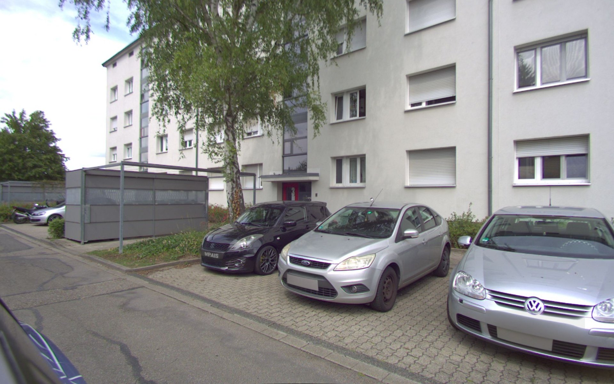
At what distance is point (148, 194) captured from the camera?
11.4 meters

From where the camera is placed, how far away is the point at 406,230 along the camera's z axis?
4823 millimetres

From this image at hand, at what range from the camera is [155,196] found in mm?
11586

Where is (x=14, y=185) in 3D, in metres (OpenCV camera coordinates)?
(-18.53, -0.35, 20.57)

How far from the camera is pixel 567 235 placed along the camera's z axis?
5123 millimetres

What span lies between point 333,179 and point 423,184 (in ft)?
12.9

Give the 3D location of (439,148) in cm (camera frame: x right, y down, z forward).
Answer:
(484, -145, 1124)

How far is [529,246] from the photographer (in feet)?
15.9

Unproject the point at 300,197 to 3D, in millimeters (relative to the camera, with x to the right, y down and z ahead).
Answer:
(-85, 321, 15523)

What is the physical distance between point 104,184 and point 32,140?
20.8m

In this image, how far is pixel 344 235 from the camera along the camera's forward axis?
502 cm

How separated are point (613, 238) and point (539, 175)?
6.27 meters

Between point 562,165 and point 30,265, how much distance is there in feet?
45.6

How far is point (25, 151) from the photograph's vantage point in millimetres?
24393

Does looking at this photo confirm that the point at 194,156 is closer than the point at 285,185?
No

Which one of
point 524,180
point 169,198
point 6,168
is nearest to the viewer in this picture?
point 524,180

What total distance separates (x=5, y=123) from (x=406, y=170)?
2988 cm

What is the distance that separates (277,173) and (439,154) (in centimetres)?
767

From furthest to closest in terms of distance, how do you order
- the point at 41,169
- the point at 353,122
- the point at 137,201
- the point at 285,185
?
the point at 41,169 > the point at 285,185 > the point at 353,122 > the point at 137,201

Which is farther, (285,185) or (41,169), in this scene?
(41,169)

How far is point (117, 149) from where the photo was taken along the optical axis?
29.2 meters

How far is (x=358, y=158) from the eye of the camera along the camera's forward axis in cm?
1337

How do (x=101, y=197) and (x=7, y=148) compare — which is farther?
(x=7, y=148)
